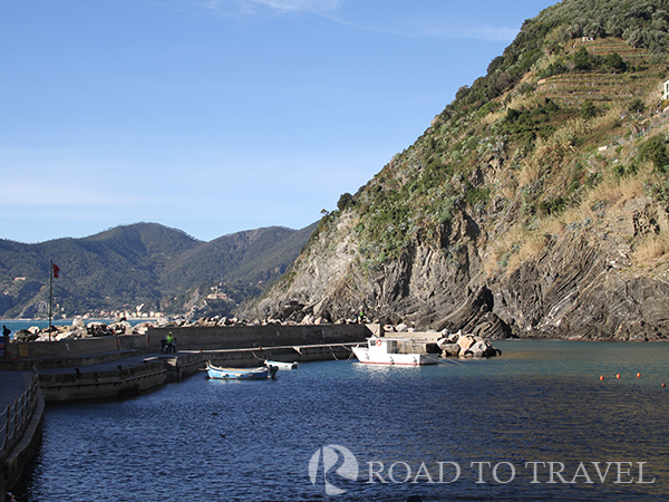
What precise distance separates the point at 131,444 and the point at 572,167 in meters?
72.9

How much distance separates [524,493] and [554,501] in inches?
33.5

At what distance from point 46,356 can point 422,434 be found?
2054cm

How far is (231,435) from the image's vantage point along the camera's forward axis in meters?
22.8

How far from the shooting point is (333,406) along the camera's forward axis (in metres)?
29.1

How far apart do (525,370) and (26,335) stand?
118 ft

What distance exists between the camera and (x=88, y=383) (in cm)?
2784

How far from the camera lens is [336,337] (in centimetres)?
6350

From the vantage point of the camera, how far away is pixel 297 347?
2089 inches

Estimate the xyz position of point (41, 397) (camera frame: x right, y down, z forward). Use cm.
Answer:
(-1156, 579, 2352)

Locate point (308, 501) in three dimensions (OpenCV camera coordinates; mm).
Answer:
(-675, 6448, 15336)

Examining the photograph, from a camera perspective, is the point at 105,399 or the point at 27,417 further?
the point at 105,399

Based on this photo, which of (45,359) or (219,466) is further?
(45,359)

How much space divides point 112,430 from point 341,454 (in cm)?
923

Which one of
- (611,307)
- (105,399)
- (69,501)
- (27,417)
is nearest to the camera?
(69,501)

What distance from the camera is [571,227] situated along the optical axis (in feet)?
237

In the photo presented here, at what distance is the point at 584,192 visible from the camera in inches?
2928

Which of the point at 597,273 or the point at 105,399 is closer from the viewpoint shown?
the point at 105,399

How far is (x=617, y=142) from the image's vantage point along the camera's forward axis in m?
76.4

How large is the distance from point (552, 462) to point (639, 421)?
7.67 m

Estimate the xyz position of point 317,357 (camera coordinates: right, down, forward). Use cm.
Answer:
(-158, 973, 5441)

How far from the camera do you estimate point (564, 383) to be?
113 feet

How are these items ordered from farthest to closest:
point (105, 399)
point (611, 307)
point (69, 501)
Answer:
point (611, 307) > point (105, 399) > point (69, 501)
